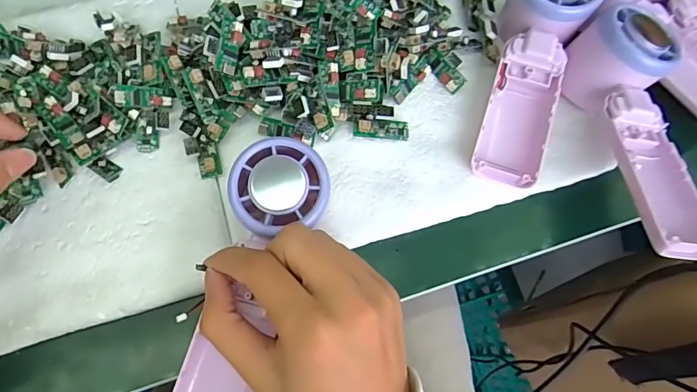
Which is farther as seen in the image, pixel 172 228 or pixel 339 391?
pixel 172 228

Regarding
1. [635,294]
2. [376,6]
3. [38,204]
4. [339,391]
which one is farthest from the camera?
[635,294]

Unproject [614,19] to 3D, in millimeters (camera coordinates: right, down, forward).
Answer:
(169, -114, 296)

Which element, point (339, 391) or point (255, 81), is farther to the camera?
point (255, 81)

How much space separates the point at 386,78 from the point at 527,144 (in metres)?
0.103

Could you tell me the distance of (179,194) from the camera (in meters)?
0.293

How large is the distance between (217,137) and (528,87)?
217 mm

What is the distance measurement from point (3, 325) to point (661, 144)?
426 millimetres

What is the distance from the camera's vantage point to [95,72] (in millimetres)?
294

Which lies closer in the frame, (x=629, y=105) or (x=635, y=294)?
(x=629, y=105)

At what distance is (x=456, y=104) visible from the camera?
1.085 ft

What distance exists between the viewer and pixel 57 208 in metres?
0.284

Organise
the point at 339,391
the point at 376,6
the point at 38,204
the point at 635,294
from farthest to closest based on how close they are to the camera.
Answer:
the point at 635,294 → the point at 376,6 → the point at 38,204 → the point at 339,391

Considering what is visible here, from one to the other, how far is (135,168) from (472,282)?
65.5cm

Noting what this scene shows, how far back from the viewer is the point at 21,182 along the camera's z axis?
0.271 meters

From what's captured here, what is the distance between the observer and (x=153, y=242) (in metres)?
0.282

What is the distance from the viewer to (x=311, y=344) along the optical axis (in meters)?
0.200

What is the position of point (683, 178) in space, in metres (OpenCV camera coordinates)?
(0.201, -0.012, 0.291)

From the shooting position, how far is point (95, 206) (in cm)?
28.7

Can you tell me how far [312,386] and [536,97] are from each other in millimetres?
238

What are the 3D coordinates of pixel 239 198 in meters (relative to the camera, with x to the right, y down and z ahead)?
(-0.060, 0.001, 0.241)

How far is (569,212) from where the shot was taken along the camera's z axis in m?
0.346

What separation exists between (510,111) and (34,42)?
1.103 ft
